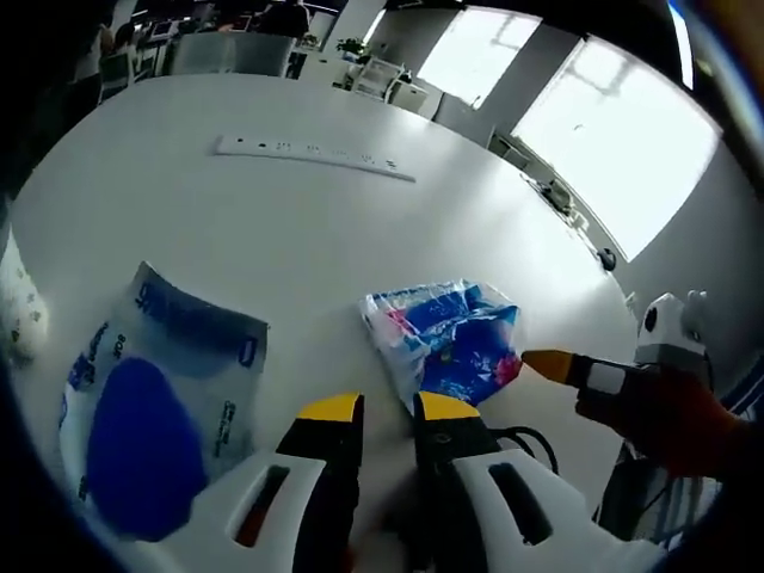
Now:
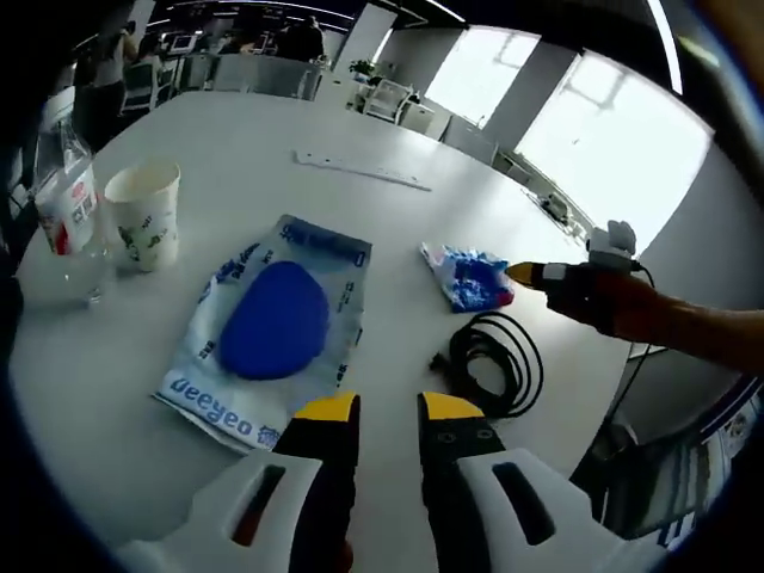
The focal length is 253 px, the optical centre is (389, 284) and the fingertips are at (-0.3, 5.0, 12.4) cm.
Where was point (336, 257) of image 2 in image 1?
[211, 347]
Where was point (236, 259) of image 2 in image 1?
[87, 352]
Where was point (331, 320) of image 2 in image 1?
[206, 470]
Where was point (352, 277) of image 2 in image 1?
[234, 391]
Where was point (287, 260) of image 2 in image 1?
[137, 356]
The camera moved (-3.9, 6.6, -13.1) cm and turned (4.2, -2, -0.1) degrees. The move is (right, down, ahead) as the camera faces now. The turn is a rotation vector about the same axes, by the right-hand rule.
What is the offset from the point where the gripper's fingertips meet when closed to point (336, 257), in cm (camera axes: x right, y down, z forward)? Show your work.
In image 1: (211, 347)
Lens distortion: too large to triangulate
Estimated depth ≈ 23.6 cm
Right of the camera ≈ -5.1 cm
Down from the camera ≈ -2.6 cm
Offset = (right, down, depth) − fingertips = (-5.1, -2.6, 23.6) − (-0.3, 5.0, 12.4) = (-4.8, -7.6, 11.2) cm
If I closed now, would that point be between the fingertips? no
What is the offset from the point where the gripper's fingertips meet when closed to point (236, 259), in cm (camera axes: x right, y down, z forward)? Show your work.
In image 1: (87, 352)
Lens distortion: too large to triangulate
Estimated depth ≈ 19.3 cm
Right of the camera ≈ -13.4 cm
Down from the camera ≈ -2.2 cm
Offset = (right, down, depth) − fingertips = (-13.4, -2.2, 19.3) − (-0.3, 5.0, 12.4) = (-13.1, -7.2, 6.9) cm
If I closed now, would that point be between the fingertips? no
